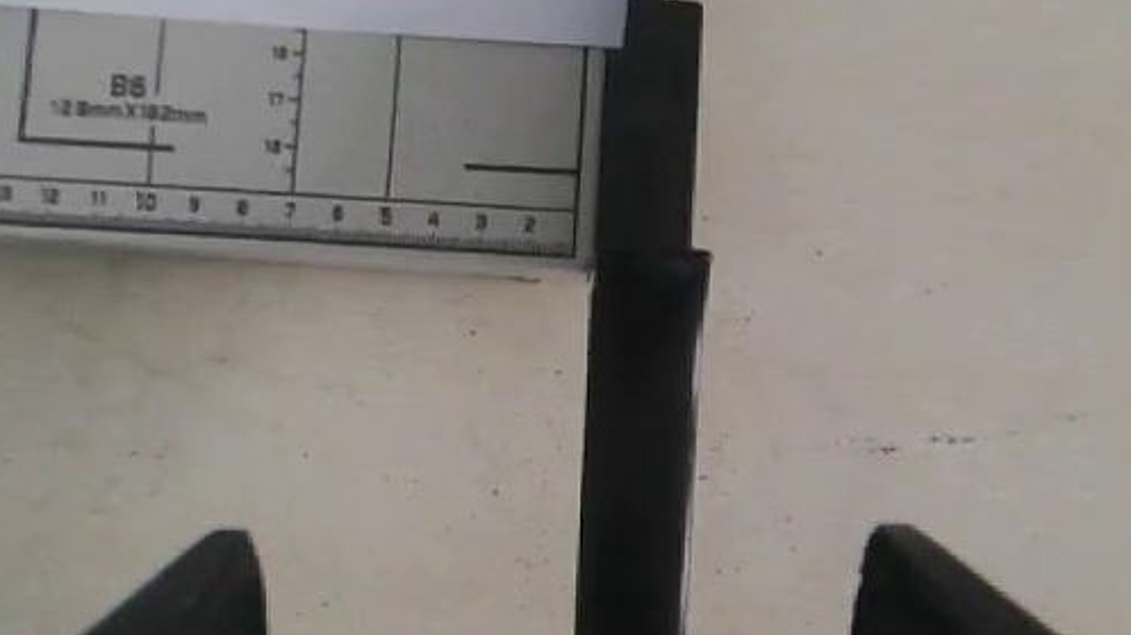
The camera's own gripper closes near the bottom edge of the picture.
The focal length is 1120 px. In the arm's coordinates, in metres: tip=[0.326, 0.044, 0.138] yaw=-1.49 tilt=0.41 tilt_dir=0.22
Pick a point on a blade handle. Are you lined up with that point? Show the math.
Blade handle: at (638, 563)
Where the gripper would land: (576, 521)
Gap right in the image ≈ 0.011 m
Gap up in the image ≈ -0.006 m
Image right, in the arm's axes = (cos(yaw), sin(yaw)) = (cos(-1.49), sin(-1.49)) = (0.081, -0.997)
Image up, in the arm's axes = (-sin(yaw), cos(yaw)) = (0.997, 0.081)
Move = gap right * image right + gap up * image up = 0.011 * (0.081, -0.997) + (-0.006) * (0.997, 0.081) = (-0.005, -0.011) m
New position = tip + move = (0.326, 0.044) + (-0.005, -0.011) = (0.321, 0.033) m
Length of the move = sqrt((-0.005)^2 + (-0.011)^2) = 0.012 m
Lined up (within 0.02 m)? 0.012 < 0.02, so yes
